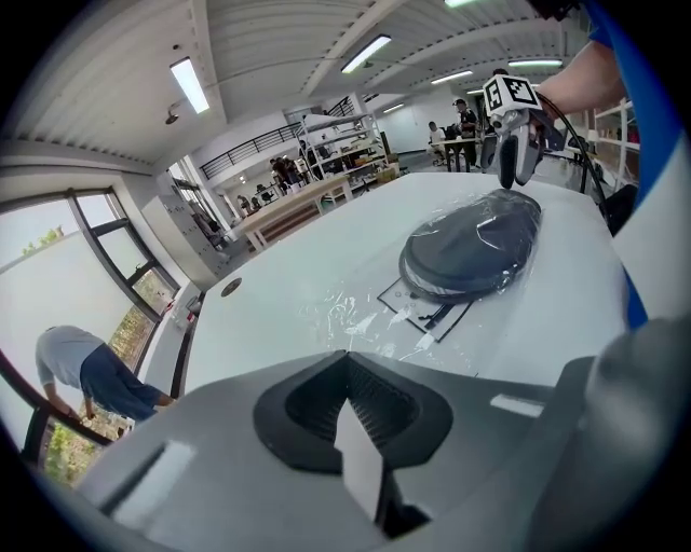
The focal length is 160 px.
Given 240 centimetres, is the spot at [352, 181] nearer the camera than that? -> No.
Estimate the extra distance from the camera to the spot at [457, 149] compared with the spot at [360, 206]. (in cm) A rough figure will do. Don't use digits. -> One hundred ninety-six centimetres.
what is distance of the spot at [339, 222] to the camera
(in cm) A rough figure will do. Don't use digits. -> Thirty-eight centimetres.
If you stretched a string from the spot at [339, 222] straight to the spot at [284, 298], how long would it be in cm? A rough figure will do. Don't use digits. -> Twenty-three centimetres.
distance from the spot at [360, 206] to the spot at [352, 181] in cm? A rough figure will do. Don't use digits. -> Four hundred twenty-six centimetres.
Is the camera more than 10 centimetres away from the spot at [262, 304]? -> Yes.
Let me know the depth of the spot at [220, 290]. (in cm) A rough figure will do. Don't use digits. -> Thirty-three centimetres.
